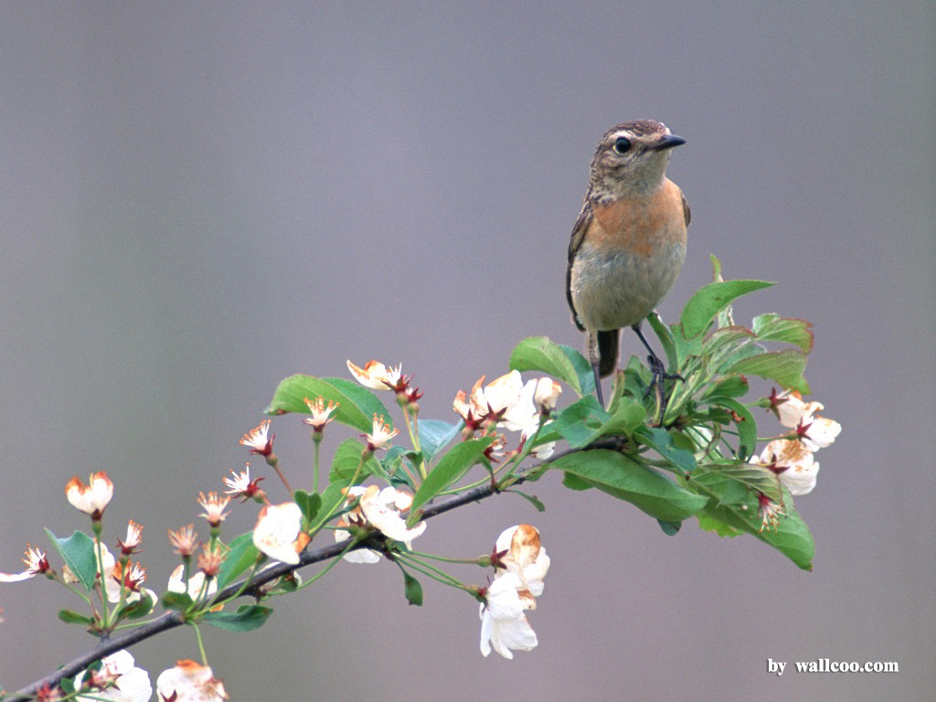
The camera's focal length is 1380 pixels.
- Determine whether the flower blossom @ (378, 517) is narrower than 0.02 m. Format: JSON
- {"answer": false}
- What's the camera depth reading for the green leaf @ (631, 483) (meters)? Format: JSON
- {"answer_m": 0.572}
- Give an estimate of the distance between the flower blossom @ (378, 517) and the green leaf @ (631, 483). [meters] Format: JSON
- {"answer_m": 0.115}
